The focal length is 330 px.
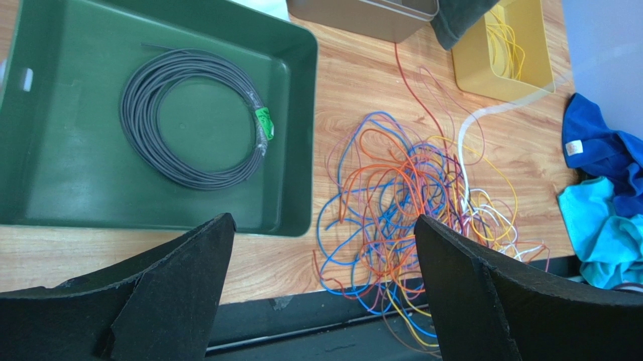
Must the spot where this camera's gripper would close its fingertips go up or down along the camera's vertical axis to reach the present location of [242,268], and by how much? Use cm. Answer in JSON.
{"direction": "down", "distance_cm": 5.7}

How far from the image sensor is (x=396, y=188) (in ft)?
1.306

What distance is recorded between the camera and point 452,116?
47.7 centimetres

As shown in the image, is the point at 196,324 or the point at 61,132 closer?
the point at 196,324

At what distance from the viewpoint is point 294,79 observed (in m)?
0.329

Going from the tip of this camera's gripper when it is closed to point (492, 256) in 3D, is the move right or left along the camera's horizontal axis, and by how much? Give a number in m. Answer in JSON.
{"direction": "right", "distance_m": 0.051}

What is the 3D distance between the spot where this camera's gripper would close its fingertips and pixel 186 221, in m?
0.169

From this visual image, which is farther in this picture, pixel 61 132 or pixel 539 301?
pixel 61 132

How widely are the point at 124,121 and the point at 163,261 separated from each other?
21.6cm

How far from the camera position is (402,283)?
38.4 centimetres

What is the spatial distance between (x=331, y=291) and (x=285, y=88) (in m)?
0.213

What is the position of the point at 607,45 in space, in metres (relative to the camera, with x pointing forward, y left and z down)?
(0.731, -0.636, -0.313)

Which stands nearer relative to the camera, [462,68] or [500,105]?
[462,68]

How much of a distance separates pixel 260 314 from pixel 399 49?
14.52 inches

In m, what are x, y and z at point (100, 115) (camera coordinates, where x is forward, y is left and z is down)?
(0.251, 0.175, -0.053)

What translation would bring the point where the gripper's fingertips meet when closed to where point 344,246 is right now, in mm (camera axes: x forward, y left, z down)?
(200, -20, 48)

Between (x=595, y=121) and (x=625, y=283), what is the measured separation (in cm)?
32.3

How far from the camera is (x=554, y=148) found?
24.83 inches

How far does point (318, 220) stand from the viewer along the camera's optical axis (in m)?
0.336

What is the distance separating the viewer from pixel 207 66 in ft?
0.958

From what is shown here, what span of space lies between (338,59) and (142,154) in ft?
0.779

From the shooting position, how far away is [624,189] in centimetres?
60.2

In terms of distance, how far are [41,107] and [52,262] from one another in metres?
0.111

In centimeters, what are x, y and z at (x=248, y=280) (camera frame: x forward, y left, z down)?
(29.2, 7.0, 8.7)

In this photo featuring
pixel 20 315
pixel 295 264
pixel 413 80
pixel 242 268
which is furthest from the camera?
pixel 413 80

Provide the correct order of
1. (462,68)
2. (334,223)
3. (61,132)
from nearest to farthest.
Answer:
(61,132) → (334,223) → (462,68)

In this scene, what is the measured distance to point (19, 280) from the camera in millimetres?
215
